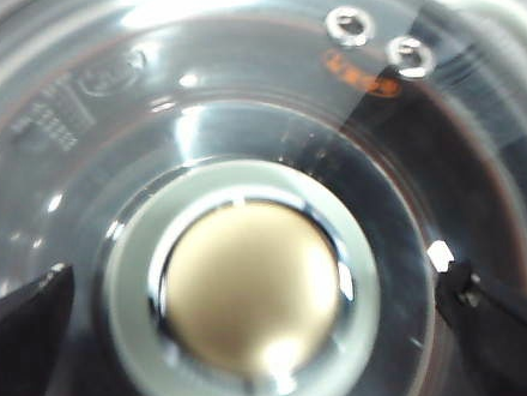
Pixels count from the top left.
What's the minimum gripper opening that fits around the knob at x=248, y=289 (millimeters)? 41 mm
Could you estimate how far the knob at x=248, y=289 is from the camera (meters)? 0.124 m
